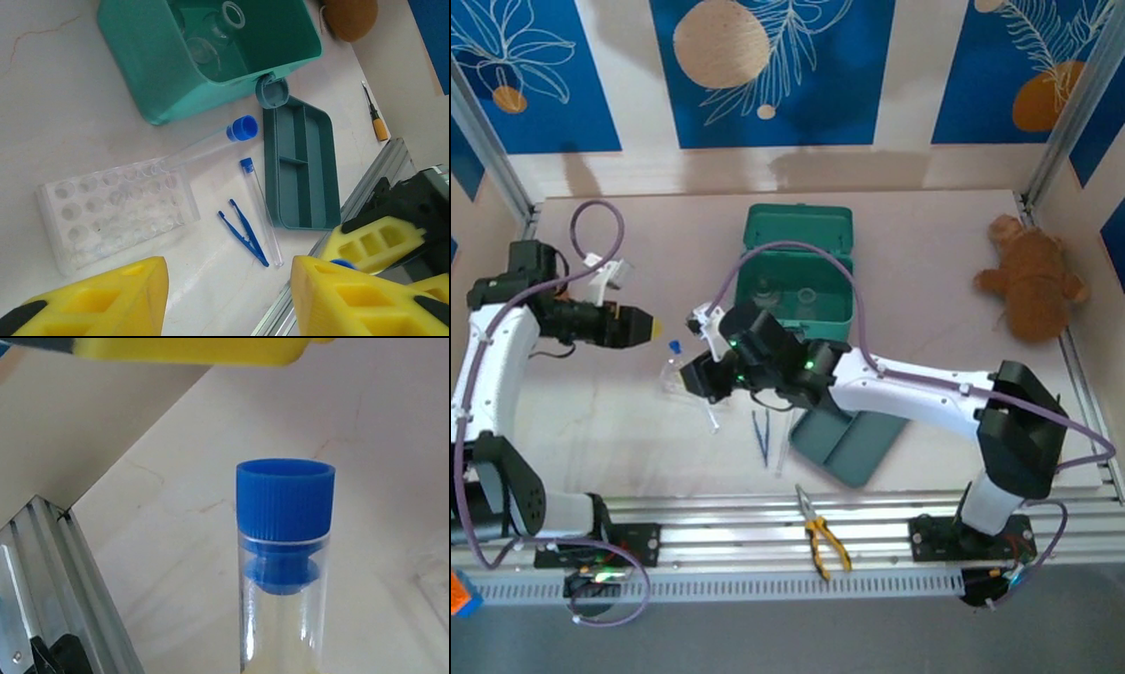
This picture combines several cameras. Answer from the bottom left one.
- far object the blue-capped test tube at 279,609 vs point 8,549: point 8,549
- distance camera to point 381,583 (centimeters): 28.2
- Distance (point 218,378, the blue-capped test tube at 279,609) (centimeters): 43.9
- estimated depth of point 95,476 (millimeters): 593
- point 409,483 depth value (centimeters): 30.5
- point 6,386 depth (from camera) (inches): 19.1
